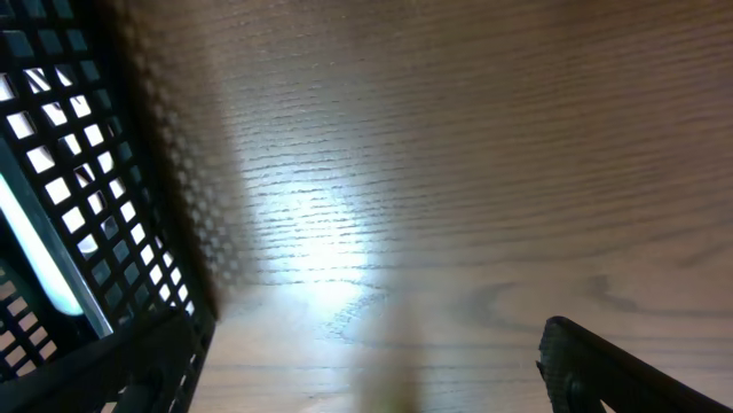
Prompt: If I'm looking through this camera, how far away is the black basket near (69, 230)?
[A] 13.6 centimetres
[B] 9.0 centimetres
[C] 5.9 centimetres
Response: A

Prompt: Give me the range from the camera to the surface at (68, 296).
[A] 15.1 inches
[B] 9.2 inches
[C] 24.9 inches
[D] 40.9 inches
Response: B

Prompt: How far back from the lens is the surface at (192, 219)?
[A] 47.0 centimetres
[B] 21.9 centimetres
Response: B

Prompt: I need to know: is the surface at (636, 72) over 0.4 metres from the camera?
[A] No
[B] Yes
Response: A

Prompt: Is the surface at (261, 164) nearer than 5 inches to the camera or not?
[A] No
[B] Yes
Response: A

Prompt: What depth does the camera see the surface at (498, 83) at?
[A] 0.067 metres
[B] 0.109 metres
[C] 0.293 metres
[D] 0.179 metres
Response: D

